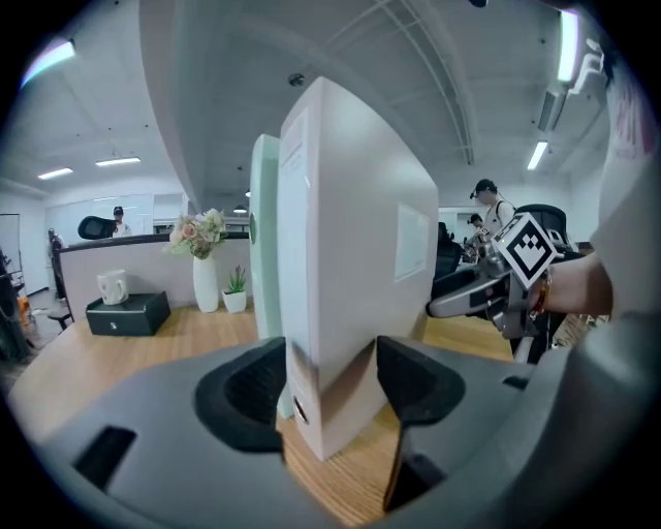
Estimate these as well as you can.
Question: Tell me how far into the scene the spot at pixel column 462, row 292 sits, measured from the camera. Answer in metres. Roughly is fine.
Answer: I'd say 0.16 metres.

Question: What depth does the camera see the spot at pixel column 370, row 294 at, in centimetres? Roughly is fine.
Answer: Around 9 centimetres.

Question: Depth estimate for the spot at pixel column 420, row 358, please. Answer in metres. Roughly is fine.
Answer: Its depth is about 0.06 metres.

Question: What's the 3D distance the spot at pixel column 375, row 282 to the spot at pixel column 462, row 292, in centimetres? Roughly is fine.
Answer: About 15 centimetres apart.

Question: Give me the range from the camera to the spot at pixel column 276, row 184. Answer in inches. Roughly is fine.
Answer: Close to 5 inches.

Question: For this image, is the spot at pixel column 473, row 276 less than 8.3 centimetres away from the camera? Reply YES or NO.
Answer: NO

